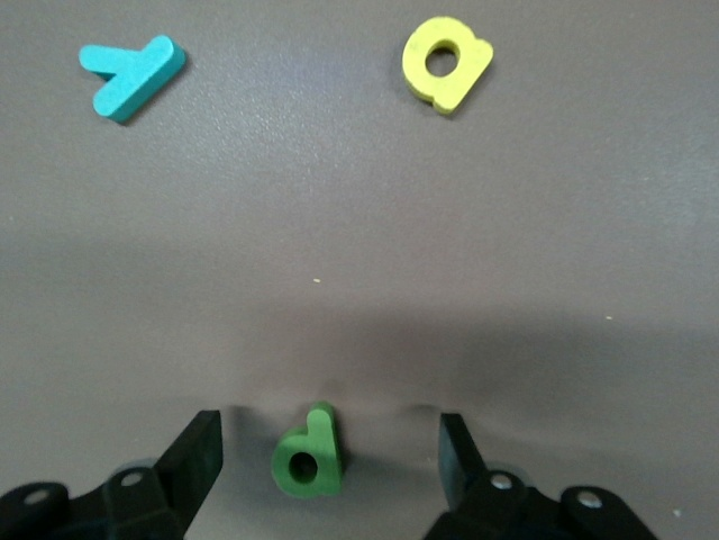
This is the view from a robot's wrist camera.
The z-distance from the camera to the point at (358, 441) is 0.158 meters.
Between the point at (199, 516) and the point at (606, 204), the distance is 0.187 meters.
Seen from the camera, the point at (606, 204) lies at a depth of 0.145 meters.
Along the camera's viewing axis, the point at (260, 361) is 0.158 meters out.
